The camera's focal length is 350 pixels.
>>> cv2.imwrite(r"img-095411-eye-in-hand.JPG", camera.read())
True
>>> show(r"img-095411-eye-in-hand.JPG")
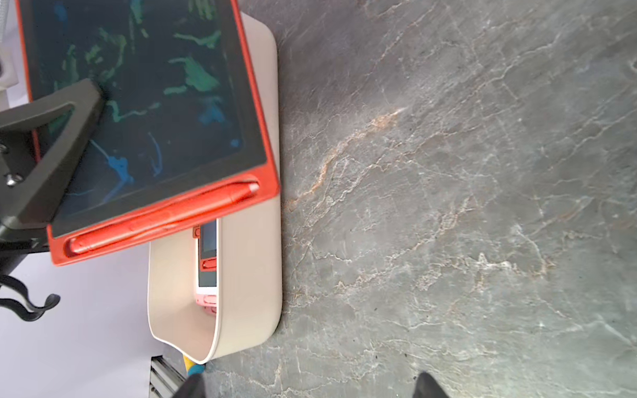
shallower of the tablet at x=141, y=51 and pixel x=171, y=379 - the tablet at x=141, y=51
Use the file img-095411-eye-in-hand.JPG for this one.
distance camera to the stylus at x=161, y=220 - 6.7 inches
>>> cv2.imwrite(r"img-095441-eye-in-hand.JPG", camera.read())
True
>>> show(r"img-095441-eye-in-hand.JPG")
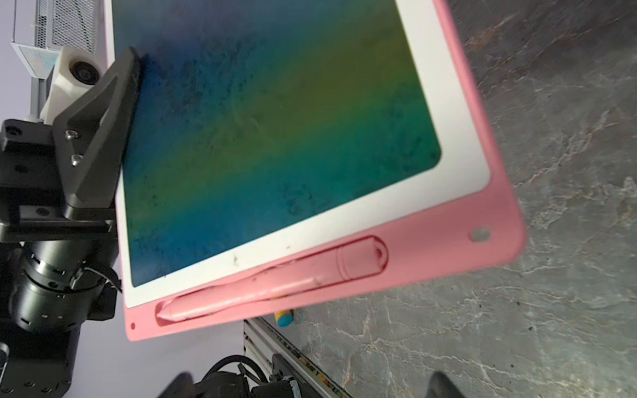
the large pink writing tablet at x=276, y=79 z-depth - 4.9 inches
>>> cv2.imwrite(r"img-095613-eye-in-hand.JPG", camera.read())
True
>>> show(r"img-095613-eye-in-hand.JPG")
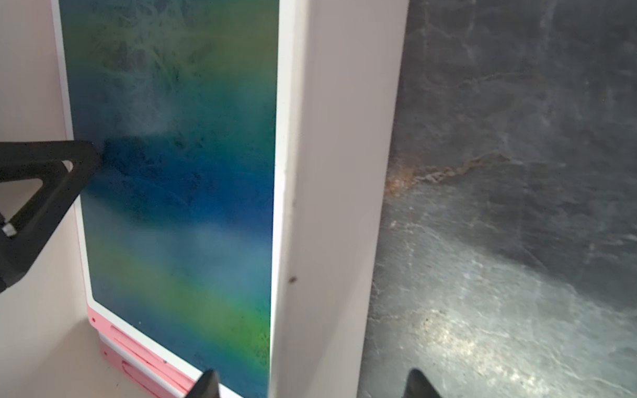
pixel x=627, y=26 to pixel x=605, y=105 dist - 0.8 inches
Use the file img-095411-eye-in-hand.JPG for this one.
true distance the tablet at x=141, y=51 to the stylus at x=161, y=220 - 3.2 inches
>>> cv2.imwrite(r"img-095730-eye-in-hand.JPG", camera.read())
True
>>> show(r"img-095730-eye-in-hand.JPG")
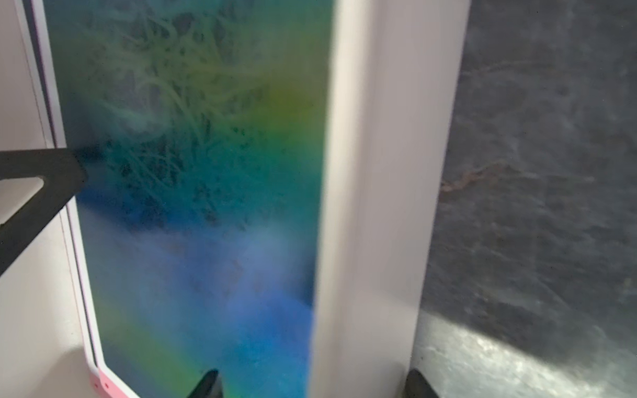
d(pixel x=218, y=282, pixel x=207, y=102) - 2.2 inches
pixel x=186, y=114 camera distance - 4.1 inches
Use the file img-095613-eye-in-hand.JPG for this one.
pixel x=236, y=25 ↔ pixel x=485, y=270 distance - 4.8 inches
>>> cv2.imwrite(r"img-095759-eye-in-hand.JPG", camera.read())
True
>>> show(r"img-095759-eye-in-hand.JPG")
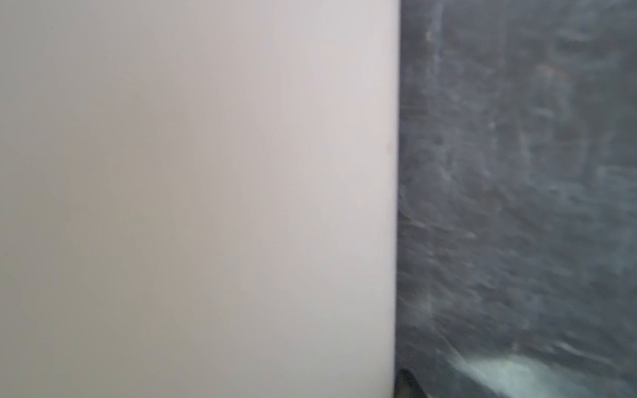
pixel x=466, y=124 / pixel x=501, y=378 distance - 2.1 inches
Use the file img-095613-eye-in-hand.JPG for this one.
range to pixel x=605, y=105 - 4.0 inches
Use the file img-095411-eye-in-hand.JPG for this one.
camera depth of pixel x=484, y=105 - 8.5 inches
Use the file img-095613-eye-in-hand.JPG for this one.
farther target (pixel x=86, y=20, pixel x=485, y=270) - pixel x=86, y=20
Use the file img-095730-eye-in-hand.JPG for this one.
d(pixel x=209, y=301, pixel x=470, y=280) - 3.4 inches
